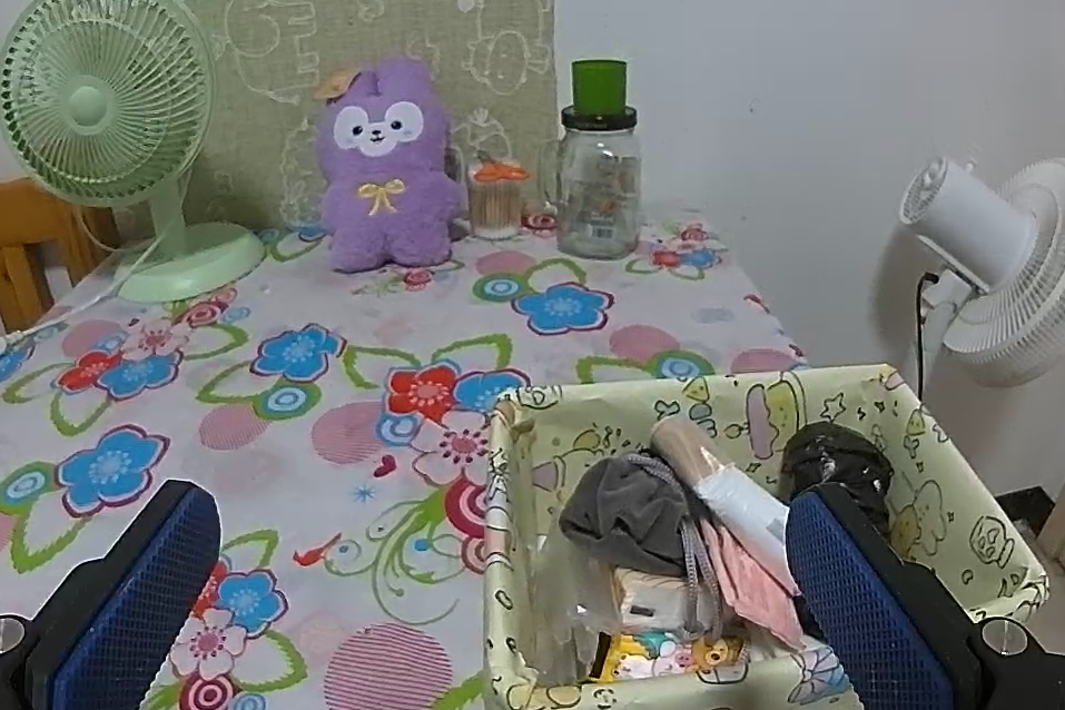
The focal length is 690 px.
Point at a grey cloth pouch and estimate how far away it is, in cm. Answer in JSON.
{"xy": [627, 516], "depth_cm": 24.9}
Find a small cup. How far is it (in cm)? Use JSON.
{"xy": [496, 186], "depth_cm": 69.6}
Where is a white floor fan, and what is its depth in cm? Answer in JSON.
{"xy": [1028, 250], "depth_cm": 60.5}
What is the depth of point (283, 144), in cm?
75.8
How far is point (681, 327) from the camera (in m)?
0.543
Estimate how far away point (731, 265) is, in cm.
64.6
